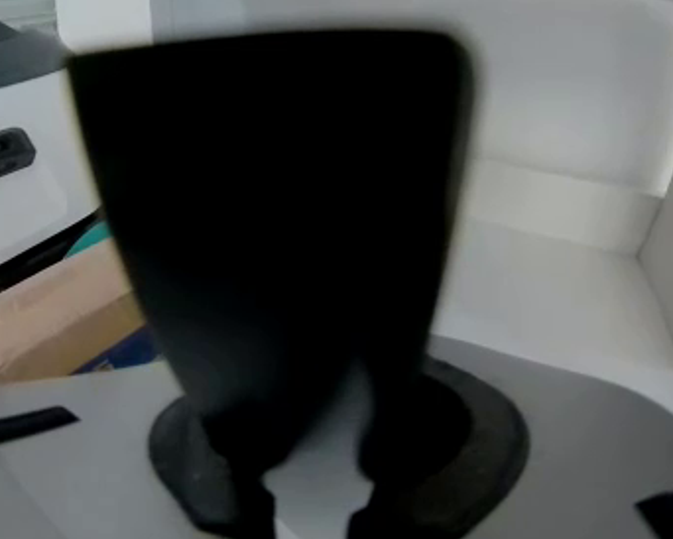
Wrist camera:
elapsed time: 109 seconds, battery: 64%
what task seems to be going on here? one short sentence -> it's hard to say, since a big dark blurry shape blocks most of the view.
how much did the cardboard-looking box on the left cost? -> can't tell from the photo
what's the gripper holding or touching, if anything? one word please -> unclear
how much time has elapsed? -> 109 seconds
I want to know how far the spot at pixel (565, 268) is from the camera. In centimeters, please. Return JSON. -> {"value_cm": 22.6}
